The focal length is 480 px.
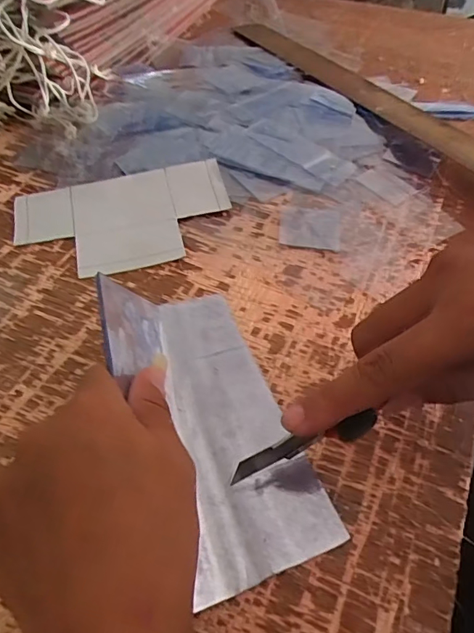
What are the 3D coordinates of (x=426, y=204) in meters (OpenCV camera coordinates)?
(0.160, -0.094, 0.400)

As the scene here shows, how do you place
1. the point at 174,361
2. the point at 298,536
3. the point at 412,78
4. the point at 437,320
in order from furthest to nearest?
the point at 412,78 > the point at 174,361 > the point at 298,536 > the point at 437,320

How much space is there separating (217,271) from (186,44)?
0.401 m

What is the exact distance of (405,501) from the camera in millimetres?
248

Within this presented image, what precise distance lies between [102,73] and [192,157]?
179 millimetres

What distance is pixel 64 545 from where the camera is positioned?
0.553 ft

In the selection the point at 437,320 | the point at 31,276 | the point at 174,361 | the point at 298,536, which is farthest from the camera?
the point at 31,276

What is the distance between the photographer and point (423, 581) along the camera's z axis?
0.226 metres

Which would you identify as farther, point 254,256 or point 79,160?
point 79,160

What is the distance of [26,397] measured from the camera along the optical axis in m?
0.280

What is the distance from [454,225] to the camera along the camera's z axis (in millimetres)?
387

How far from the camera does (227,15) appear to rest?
2.227 feet

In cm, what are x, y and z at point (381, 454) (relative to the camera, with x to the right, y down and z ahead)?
(8.0, 7.6, 26.4)

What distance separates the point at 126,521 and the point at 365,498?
13.4cm

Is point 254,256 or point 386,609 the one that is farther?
point 254,256

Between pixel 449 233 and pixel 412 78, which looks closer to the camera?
pixel 449 233

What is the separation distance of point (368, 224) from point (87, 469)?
0.290m

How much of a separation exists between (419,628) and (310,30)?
0.660 m

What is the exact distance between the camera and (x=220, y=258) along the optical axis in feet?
1.165

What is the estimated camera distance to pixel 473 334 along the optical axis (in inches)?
7.77

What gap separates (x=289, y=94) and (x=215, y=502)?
15.85 inches

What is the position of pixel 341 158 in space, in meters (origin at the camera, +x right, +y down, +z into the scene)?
(0.094, -0.142, 0.428)

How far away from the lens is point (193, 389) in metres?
0.279
